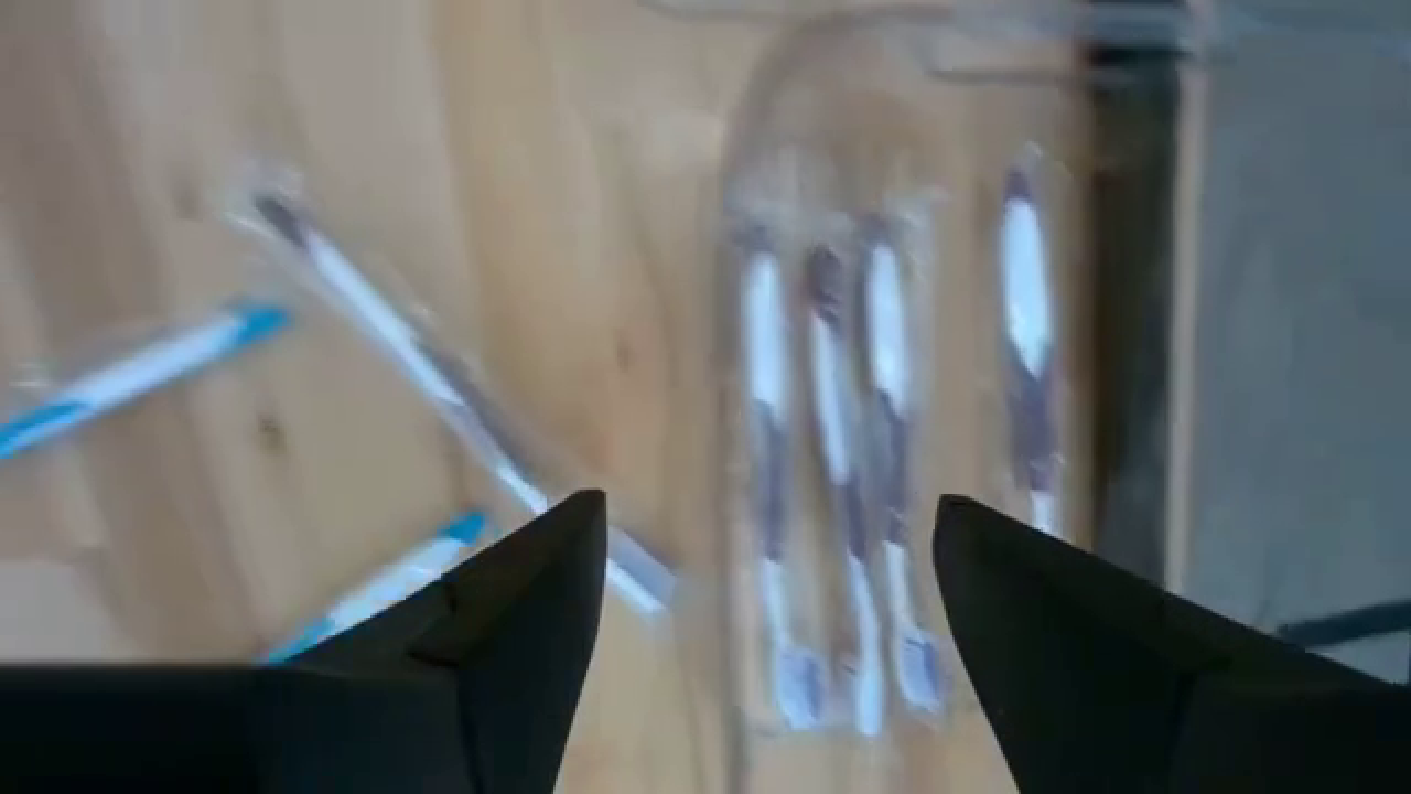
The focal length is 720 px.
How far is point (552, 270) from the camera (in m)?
0.239
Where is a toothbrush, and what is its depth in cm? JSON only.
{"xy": [825, 274], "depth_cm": 25.2}
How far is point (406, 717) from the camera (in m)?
0.050
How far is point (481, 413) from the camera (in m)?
0.244
